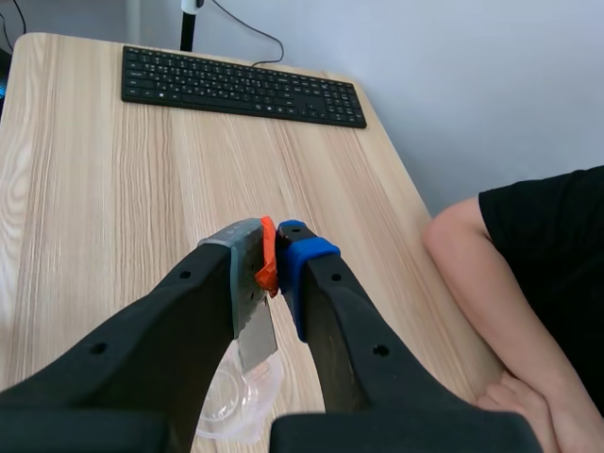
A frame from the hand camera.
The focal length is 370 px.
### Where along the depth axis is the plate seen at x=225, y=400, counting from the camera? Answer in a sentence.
The camera sees the plate seen at x=225, y=400 at a depth of 35.8cm.

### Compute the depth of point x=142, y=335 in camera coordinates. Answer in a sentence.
The estimated depth of point x=142, y=335 from the camera is 6.7cm.

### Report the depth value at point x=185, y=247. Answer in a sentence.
Looking through the camera, point x=185, y=247 is about 43.7cm away.

